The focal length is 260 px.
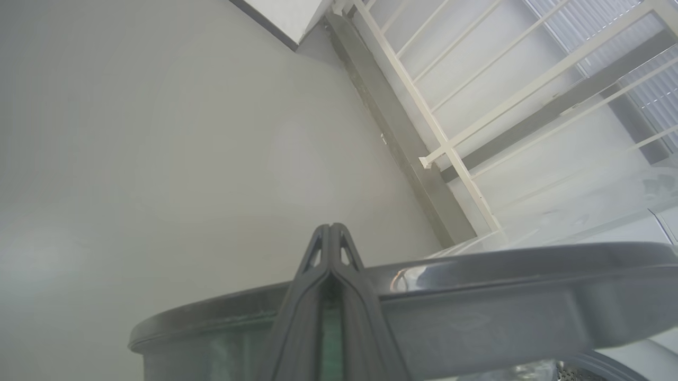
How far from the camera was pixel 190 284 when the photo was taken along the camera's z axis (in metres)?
0.55

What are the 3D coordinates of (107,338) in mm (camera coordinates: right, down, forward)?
(-411, 273, 434)

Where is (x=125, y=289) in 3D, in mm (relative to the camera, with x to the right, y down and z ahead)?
(-413, 204, 483)

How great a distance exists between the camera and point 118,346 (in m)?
0.44

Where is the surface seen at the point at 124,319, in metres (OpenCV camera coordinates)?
(-0.400, 0.251, 0.461)

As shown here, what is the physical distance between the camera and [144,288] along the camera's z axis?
50.2 centimetres

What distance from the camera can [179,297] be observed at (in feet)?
1.72

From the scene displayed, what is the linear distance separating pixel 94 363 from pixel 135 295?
12.0 cm

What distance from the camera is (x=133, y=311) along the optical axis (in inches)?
18.65

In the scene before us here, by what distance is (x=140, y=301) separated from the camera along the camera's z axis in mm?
486

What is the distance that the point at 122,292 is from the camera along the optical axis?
1.569 feet

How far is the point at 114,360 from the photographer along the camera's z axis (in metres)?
0.42

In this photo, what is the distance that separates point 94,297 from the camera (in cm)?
45.1
